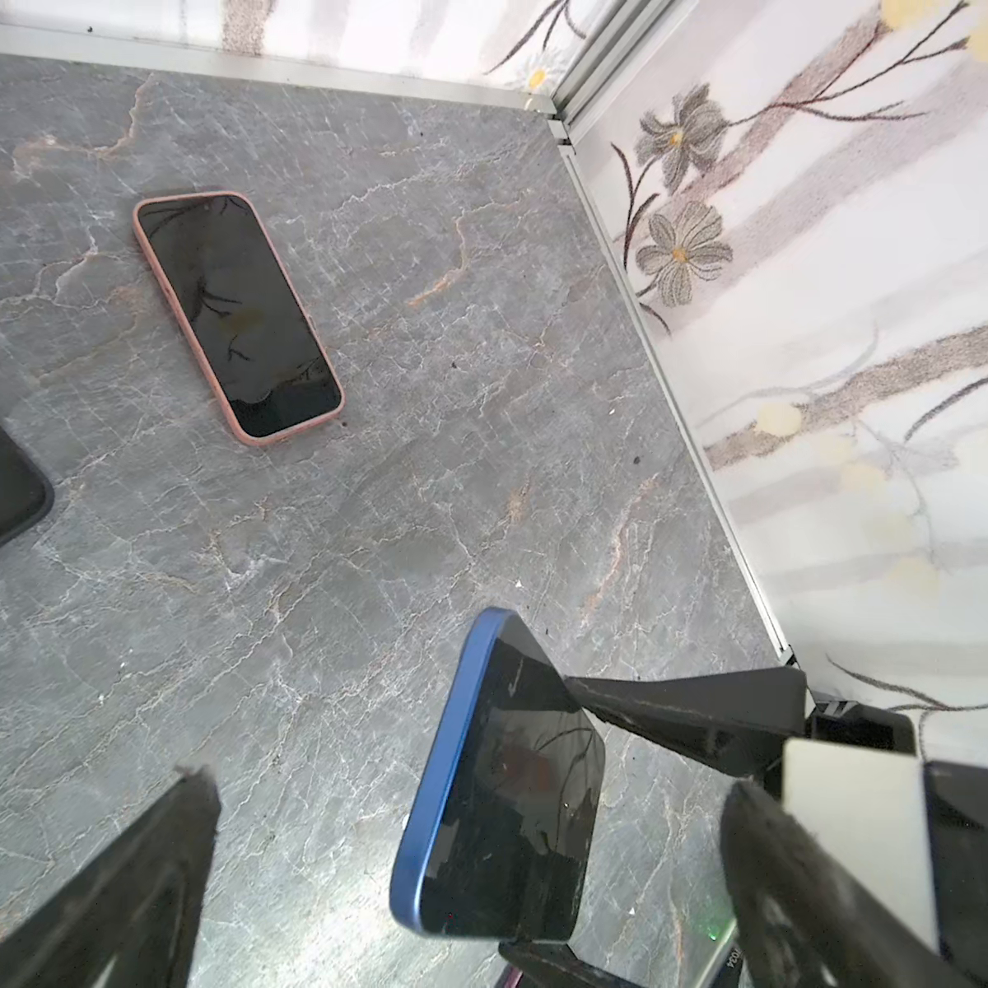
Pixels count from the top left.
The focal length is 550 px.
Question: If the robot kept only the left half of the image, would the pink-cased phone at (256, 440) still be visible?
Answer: yes

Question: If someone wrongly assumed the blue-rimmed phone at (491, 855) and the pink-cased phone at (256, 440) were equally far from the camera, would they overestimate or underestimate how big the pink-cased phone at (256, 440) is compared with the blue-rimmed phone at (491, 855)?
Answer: underestimate

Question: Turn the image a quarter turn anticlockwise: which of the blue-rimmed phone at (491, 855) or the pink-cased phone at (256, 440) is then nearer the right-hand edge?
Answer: the blue-rimmed phone

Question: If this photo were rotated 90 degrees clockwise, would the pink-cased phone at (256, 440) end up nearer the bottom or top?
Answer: top

